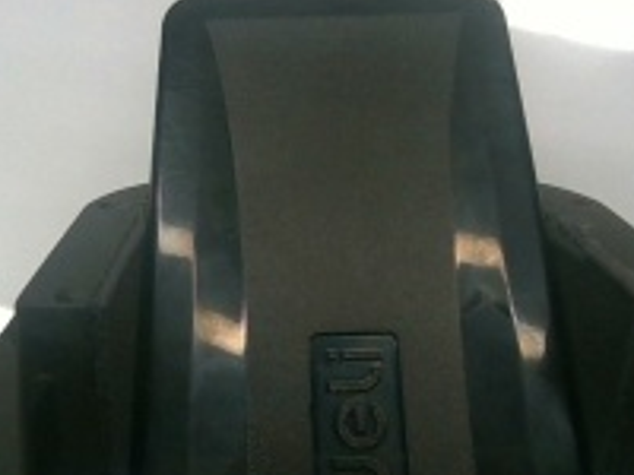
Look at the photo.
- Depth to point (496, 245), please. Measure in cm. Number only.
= 8.2
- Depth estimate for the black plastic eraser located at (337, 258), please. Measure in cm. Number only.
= 8.0
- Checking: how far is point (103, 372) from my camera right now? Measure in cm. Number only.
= 7.0
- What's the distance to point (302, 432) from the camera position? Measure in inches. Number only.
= 2.8
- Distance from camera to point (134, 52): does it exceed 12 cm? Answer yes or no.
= yes
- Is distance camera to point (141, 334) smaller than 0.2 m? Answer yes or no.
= yes
